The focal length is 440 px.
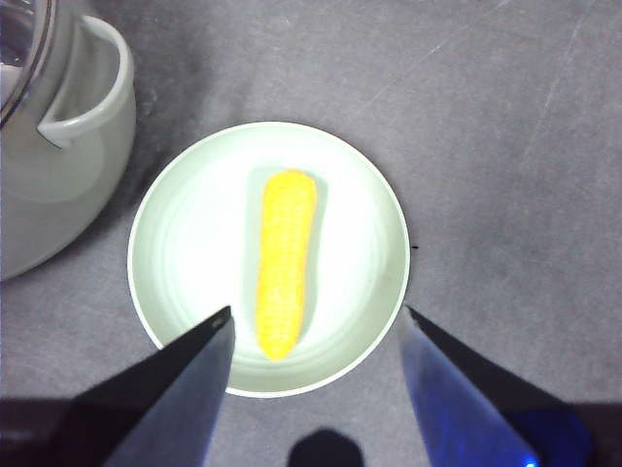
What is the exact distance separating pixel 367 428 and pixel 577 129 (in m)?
0.301

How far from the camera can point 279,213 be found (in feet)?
1.011

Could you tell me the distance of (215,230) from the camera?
1.116 feet

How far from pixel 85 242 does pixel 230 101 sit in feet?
0.535

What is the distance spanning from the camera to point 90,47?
254 mm

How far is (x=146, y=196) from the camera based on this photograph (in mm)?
322

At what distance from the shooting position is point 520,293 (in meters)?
0.340

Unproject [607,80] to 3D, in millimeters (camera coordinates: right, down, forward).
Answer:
(257, -135, 390)

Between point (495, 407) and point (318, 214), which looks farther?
point (318, 214)

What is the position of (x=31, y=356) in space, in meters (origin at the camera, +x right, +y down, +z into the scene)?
(-0.208, 0.090, 0.318)

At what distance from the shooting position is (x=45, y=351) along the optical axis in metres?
0.319

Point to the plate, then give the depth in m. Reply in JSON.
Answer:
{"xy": [186, 244], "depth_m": 0.336}

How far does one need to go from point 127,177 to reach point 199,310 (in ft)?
0.411

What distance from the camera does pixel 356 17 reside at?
40.0 cm

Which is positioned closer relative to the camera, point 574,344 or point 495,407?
point 495,407

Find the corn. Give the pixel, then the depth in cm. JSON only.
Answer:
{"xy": [284, 273], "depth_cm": 29.9}

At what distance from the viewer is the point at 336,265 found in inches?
13.29

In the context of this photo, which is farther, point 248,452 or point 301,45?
point 301,45

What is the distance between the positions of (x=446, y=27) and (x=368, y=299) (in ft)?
0.848
